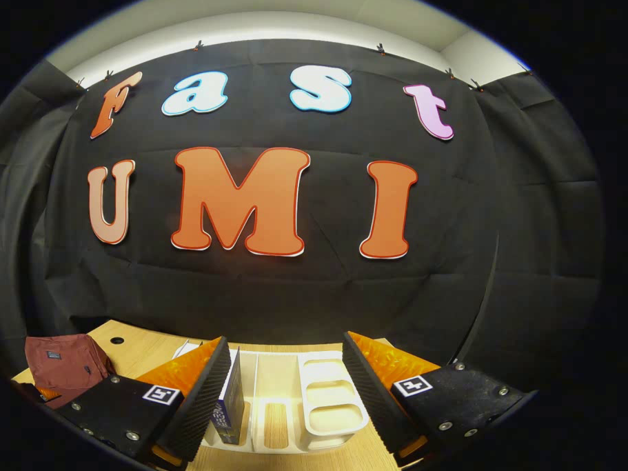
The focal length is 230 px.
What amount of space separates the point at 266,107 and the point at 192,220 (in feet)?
1.314

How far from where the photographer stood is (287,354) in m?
0.365

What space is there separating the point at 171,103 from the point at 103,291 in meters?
0.814

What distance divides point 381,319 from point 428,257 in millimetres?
269

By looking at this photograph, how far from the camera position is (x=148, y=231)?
1.619ft

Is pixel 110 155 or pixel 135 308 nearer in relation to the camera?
pixel 110 155

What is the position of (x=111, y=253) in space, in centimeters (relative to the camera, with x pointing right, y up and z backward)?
(-66.7, -6.5, -50.4)

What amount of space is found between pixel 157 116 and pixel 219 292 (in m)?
0.655

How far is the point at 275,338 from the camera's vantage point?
64.2 centimetres

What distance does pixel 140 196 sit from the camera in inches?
18.67

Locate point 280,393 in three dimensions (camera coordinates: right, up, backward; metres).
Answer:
(-0.054, -0.393, -0.366)

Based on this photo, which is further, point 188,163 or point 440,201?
point 440,201

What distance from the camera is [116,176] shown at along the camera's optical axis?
0.452m

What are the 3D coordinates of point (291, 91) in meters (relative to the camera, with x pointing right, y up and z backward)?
(-0.041, 0.469, -0.507)

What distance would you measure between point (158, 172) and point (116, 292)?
0.520 meters

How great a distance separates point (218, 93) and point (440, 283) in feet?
3.161

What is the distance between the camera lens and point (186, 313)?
574mm

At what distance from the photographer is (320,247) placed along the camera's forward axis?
55.6 centimetres

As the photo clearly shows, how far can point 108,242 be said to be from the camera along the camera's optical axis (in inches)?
19.31

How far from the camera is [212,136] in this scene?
1.602 feet
